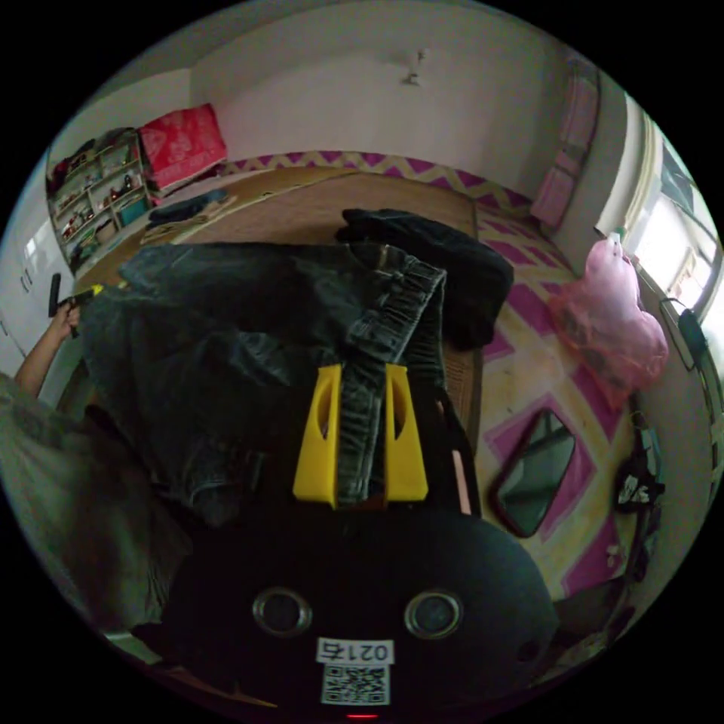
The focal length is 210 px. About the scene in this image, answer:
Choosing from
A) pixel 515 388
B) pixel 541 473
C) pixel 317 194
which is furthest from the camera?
pixel 317 194

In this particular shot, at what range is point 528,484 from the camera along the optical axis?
9.59 inches

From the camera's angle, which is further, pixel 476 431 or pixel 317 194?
pixel 317 194

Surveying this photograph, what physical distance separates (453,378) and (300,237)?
61.5 centimetres

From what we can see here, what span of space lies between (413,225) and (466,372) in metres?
0.42

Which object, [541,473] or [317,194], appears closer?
[541,473]

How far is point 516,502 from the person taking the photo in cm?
22.8

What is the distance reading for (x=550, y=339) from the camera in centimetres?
45.0

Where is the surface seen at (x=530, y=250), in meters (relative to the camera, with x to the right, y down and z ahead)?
(0.907, -0.636, 0.846)

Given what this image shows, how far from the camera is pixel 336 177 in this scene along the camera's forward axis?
1.29 metres

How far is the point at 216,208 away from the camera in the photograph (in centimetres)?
71.3

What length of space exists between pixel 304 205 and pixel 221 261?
0.56m

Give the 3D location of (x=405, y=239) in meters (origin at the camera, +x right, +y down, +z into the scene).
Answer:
(0.096, -0.302, 0.446)

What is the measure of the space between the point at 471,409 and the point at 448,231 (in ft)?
1.67

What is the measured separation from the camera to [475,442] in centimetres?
29.2

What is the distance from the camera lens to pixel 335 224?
0.67m

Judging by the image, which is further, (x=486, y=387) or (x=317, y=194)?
(x=317, y=194)

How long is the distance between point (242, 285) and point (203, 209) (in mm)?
790

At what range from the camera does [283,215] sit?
0.73 metres

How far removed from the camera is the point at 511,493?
0.24 metres

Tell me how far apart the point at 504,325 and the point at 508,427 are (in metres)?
0.27

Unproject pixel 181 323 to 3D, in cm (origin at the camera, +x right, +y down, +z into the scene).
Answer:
(-39.0, -9.3, 34.9)

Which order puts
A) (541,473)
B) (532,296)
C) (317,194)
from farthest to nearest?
(317,194), (532,296), (541,473)
